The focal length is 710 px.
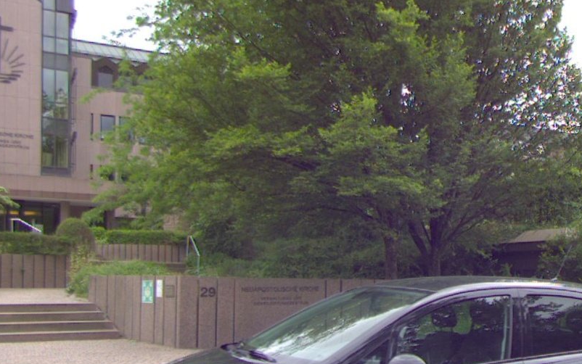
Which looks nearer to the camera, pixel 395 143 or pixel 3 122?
pixel 395 143

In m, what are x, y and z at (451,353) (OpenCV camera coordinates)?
(1.05, 1.07, 4.50)

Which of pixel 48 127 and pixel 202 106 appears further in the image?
pixel 48 127

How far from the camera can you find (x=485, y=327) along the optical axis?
173 inches

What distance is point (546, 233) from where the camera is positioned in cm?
2122

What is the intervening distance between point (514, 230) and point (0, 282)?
1526 cm

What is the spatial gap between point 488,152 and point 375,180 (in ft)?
13.2

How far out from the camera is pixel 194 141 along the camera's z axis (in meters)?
16.7

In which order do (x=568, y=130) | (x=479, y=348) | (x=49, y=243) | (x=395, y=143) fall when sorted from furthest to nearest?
(x=49, y=243) > (x=568, y=130) > (x=395, y=143) > (x=479, y=348)

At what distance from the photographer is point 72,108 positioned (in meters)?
48.2

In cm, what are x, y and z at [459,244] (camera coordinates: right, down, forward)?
(578, 202, 2385)

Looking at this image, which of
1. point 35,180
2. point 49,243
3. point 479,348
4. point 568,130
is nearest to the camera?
point 479,348

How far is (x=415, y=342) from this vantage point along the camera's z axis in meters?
5.03

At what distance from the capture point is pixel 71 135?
1890 inches

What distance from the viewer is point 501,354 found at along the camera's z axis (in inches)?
157

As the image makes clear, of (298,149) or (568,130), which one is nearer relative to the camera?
(298,149)

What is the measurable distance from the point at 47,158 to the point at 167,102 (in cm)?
3217

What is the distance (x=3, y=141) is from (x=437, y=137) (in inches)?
1353

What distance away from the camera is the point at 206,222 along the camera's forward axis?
26.5 metres

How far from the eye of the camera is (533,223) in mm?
22872

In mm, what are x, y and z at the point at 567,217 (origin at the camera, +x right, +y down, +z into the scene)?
(9161, 1057, 22753)

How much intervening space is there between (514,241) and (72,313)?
559 inches

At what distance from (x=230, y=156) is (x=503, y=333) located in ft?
37.5
